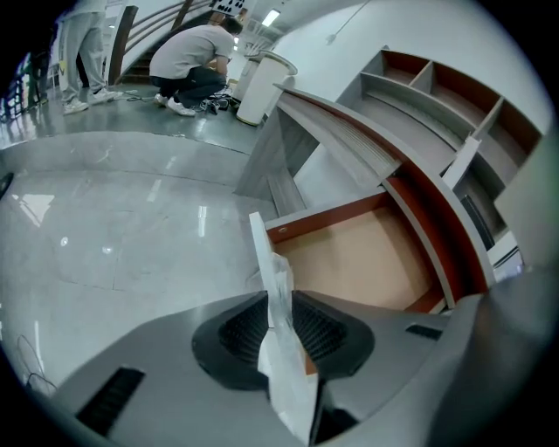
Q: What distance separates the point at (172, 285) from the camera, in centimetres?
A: Approximately 45.1 centimetres
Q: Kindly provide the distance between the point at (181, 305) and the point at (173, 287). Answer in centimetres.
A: Approximately 8.3 centimetres
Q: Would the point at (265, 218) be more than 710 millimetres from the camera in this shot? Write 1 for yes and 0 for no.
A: 1
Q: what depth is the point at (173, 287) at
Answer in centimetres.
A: Approximately 44.8 centimetres
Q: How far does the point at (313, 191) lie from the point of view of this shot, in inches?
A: Approximately 32.0 inches
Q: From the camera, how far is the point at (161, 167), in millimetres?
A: Approximately 652 millimetres
